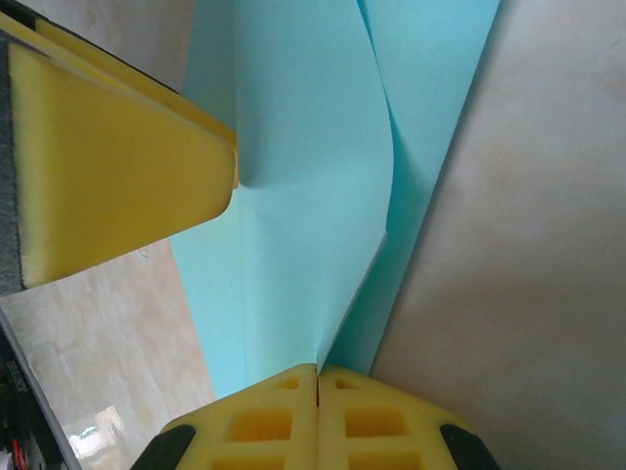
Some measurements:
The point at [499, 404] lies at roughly 7.0 cm from the camera.
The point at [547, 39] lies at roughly 6.0 cm from the camera.
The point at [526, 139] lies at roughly 6.3 cm from the camera.
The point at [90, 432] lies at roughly 22.7 cm from the camera.
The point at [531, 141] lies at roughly 6.3 cm from the camera.
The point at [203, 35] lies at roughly 11.8 cm from the camera.
